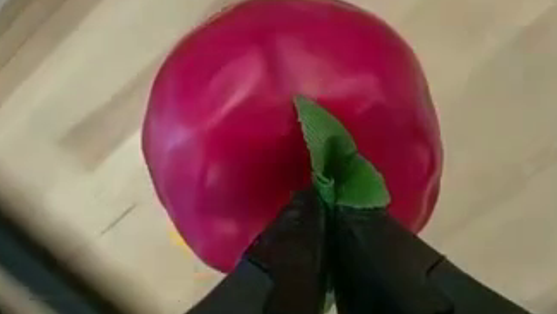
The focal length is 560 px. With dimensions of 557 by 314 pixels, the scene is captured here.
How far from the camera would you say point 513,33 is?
0.26m

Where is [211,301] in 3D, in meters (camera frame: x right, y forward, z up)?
(-0.008, 0.064, -0.016)

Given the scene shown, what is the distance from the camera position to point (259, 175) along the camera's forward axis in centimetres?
10.6

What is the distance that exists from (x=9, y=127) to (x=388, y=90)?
243 mm

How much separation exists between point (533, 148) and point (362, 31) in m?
0.21

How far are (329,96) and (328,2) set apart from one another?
23 mm

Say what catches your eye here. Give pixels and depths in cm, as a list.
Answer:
- red fruit [290,124]: 10.4 cm

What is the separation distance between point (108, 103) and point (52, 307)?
123mm

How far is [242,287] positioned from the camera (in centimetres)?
6.7

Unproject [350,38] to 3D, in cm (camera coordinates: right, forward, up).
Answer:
(1.4, 10.8, 2.3)

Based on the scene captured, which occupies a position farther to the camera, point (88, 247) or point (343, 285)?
point (88, 247)

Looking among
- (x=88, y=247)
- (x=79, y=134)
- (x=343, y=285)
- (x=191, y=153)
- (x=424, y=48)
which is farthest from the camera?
(x=88, y=247)

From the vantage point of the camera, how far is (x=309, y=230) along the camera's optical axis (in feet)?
0.28

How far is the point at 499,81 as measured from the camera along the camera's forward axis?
273 mm

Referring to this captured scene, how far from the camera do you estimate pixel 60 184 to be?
0.30 meters

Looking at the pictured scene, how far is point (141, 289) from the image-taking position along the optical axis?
1.078 feet

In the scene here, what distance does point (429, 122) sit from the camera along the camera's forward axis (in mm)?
116

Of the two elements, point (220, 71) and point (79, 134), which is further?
point (79, 134)
